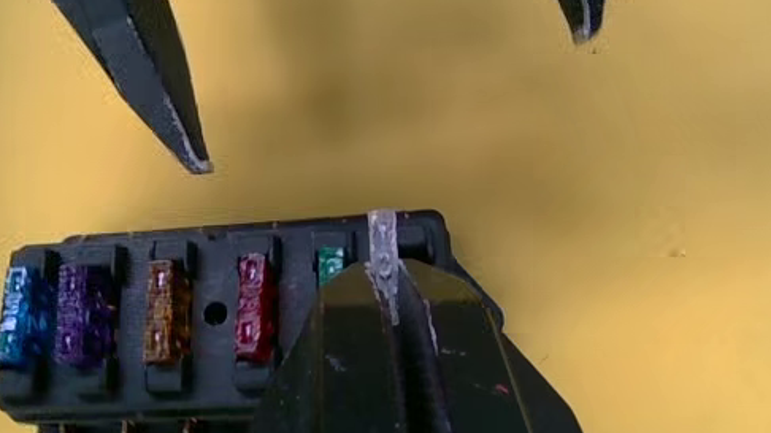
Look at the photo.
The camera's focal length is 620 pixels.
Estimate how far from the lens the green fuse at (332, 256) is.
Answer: 12.5 centimetres, roughly.
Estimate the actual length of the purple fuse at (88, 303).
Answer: I'd say 2.1 centimetres.
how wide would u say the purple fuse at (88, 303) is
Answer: It measures about 1.1 centimetres.
